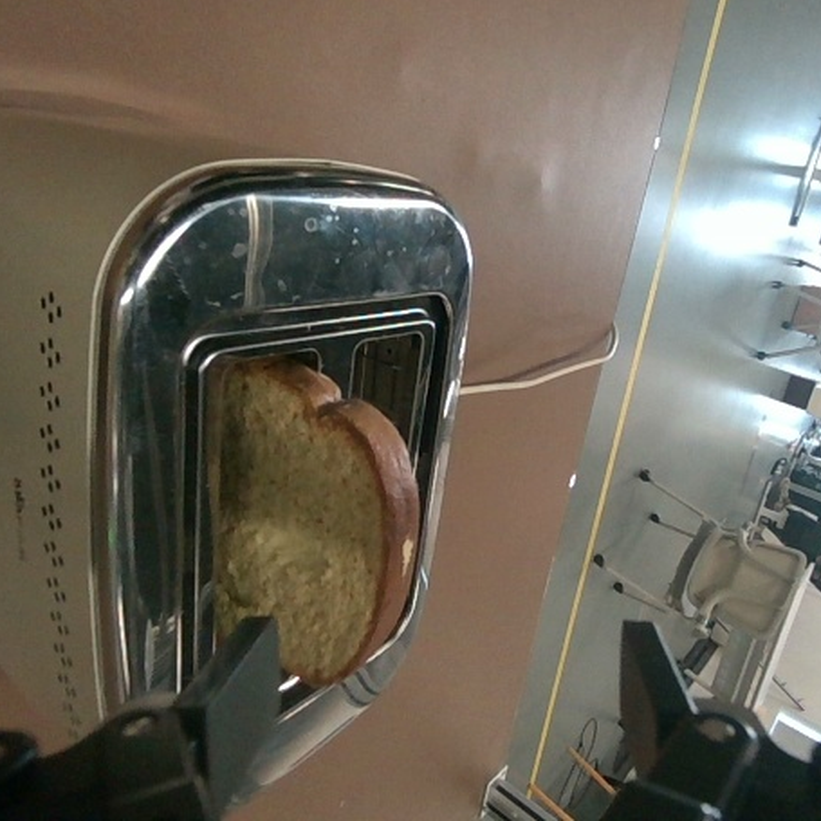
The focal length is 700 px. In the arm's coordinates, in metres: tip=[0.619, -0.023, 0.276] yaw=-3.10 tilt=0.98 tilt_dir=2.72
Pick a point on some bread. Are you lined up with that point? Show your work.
Bread: pixel (320, 518)
Where the gripper would land, going straight down: (209, 495)
Error right in the picture ~ 0.021 m
Error up in the picture ~ -0.011 m
Picture right, in the arm's axes = (cos(yaw), sin(yaw)) = (cos(-3.10), sin(-3.10)) = (-0.999, -0.042)
Picture up, in the arm's axes = (-sin(yaw), cos(yaw)) = (0.042, -0.999)
Move = error right * picture right + error up * picture up = 0.021 * (-0.999, -0.042) + (-0.011) * (0.042, -0.999) = (-0.021, 0.010) m
Goal = tip + move = (0.619, -0.023) + (-0.021, 0.010) = (0.598, -0.013) m
Distance to move = sqrt((-0.021)**2 + 0.010**2) = 0.023 m
Lined up (within 0.02 m)? 0.023 >= 0.02, so no
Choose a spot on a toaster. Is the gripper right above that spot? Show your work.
Toaster: pixel (110, 260)
Where the gripper would land, going straight down: (209, 495)
Error right in the picture ~ -0.006 m
Error up in the picture ~ 0.074 m
Picture right, in the arm's axes = (cos(yaw), sin(yaw)) = (cos(-3.10), sin(-3.10)) = (-0.999, -0.042)
Picture up, in the arm's axes = (-sin(yaw), cos(yaw)) = (0.042, -0.999)
Move = error right * picture right + error up * picture up = -0.006 * (-0.999, -0.042) + 0.074 * (0.042, -0.999) = (0.009, -0.074) m
Goal = tip + move = (0.619, -0.023) + (0.009, -0.074) = (0.628, -0.097) m
Distance to move = sqrt(0.009**2 + (-0.074)**2) = 0.075 m
Lined up (within 0.02 m)? 0.075 >= 0.02, so no
